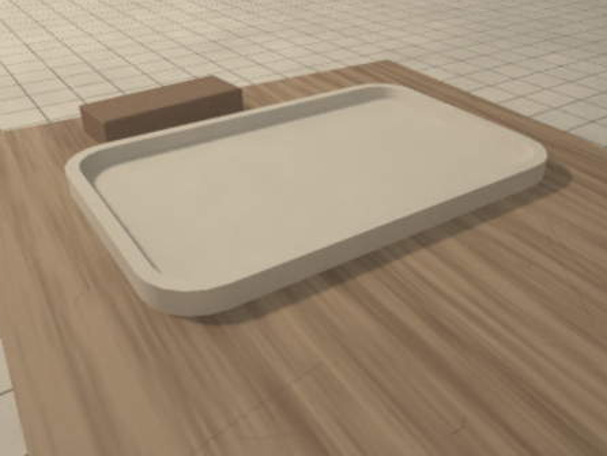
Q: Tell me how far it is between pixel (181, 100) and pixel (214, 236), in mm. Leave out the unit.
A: 122
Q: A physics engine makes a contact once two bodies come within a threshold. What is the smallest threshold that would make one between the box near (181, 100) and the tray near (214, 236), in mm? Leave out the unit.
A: 12
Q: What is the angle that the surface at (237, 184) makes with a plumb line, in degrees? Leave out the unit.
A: 90
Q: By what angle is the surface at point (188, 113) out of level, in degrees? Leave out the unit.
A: 90
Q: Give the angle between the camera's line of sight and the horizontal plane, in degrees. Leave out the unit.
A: 32
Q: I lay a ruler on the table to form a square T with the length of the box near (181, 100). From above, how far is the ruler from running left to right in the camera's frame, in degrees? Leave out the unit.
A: 52
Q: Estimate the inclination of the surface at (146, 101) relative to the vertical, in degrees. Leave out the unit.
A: 90
